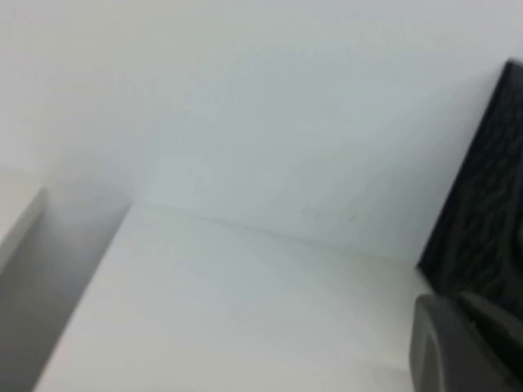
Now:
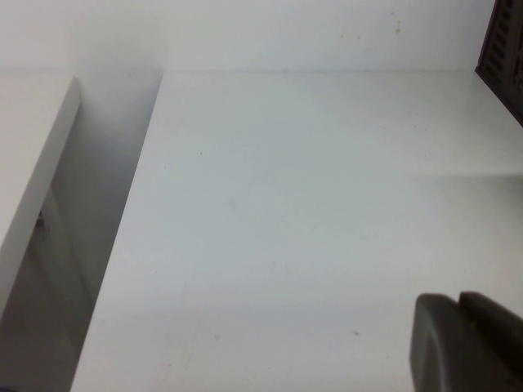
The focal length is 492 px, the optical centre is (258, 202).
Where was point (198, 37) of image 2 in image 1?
[175, 179]
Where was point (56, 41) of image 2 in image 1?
[38, 149]
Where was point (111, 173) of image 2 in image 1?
[47, 283]
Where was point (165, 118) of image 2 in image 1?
[123, 247]
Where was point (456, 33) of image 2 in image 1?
[403, 232]
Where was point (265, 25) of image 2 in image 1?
[238, 184]
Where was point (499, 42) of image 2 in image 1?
[439, 249]
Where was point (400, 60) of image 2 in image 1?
[350, 243]
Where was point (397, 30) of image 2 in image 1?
[353, 217]
